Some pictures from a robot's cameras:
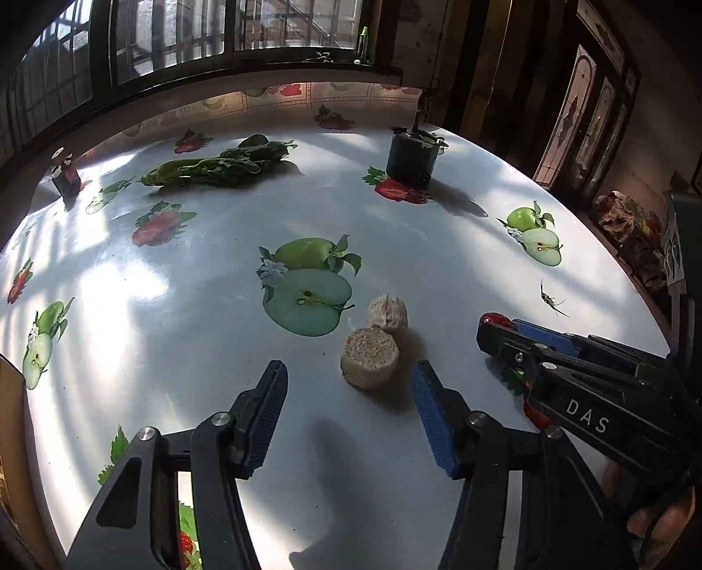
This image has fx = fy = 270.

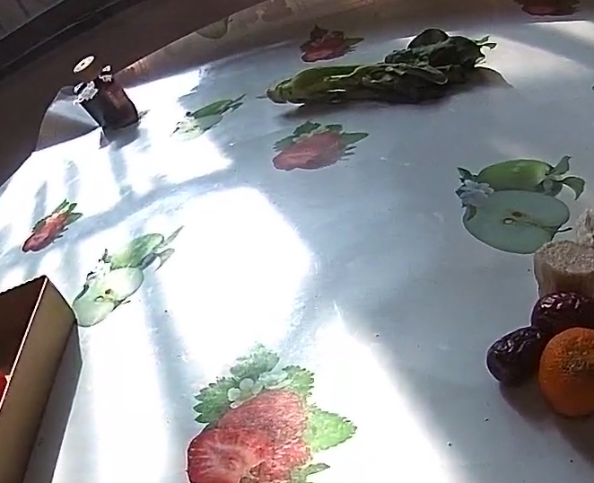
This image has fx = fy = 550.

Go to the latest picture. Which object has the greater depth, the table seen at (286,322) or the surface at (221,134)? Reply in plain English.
The farther one is the surface at (221,134).

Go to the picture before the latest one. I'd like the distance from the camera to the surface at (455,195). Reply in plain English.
It's roughly 0.301 metres from the lens.

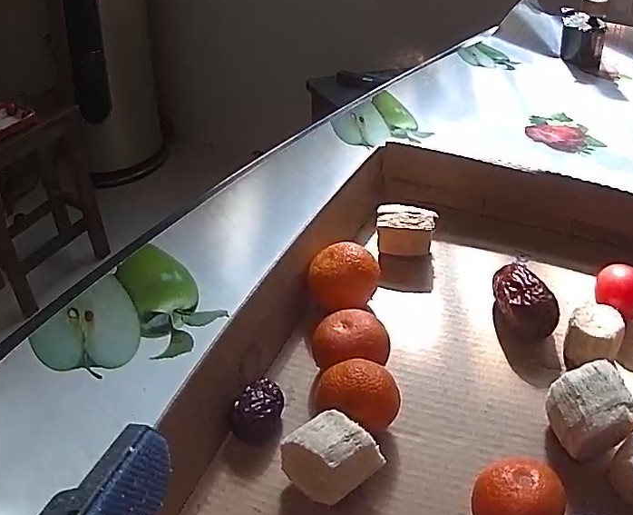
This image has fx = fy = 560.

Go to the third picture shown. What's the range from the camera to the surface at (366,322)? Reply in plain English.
0.234 metres or so.

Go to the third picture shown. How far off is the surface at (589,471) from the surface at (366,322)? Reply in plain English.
The distance is about 0.113 metres.

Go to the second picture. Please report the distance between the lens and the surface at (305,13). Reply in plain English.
Somewhere near 0.658 metres.

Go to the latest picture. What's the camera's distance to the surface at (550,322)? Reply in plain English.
0.243 metres, roughly.

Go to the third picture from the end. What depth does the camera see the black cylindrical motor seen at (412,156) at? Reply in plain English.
That's 0.271 metres.

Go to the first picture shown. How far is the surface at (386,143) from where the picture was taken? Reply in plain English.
Close to 0.393 metres.

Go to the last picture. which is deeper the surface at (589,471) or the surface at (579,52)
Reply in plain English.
It's the surface at (579,52).

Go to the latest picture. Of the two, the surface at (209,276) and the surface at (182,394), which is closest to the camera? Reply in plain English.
The surface at (182,394) is closer to the camera.

